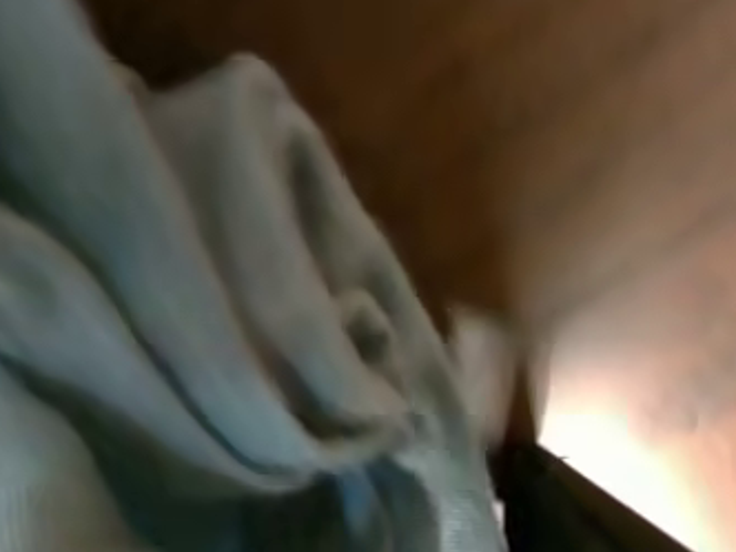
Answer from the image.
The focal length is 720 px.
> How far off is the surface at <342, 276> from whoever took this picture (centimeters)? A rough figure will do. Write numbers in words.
eight centimetres
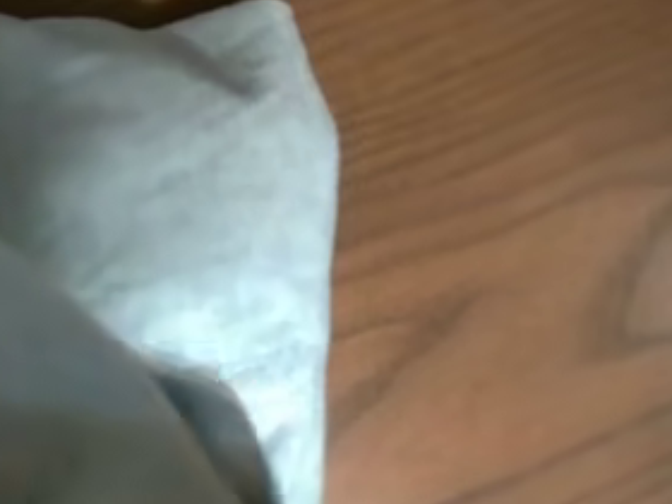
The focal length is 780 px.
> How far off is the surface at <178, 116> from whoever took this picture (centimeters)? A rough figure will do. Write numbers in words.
eighteen centimetres
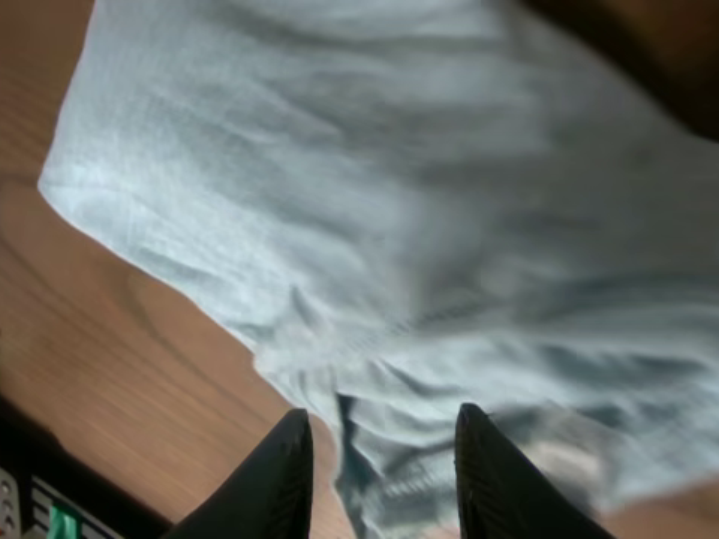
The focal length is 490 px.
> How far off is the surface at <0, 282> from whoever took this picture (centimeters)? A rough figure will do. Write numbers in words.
thirty-one centimetres
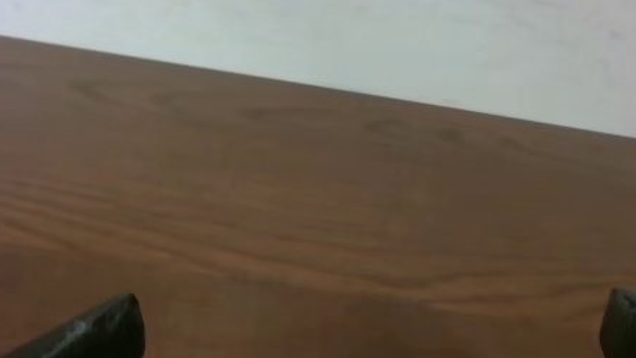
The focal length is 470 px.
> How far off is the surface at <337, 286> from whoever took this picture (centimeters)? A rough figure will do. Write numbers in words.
thirty-three centimetres
